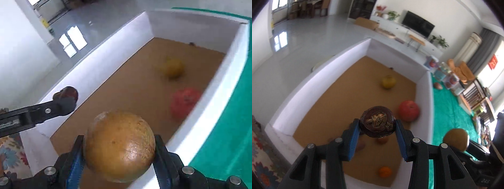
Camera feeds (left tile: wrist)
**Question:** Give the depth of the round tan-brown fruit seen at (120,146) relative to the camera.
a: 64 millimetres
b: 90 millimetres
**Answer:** b

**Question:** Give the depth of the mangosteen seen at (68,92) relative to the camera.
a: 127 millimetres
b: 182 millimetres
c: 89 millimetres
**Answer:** b

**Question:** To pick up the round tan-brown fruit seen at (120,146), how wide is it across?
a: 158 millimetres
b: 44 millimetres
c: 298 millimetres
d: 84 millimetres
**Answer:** b

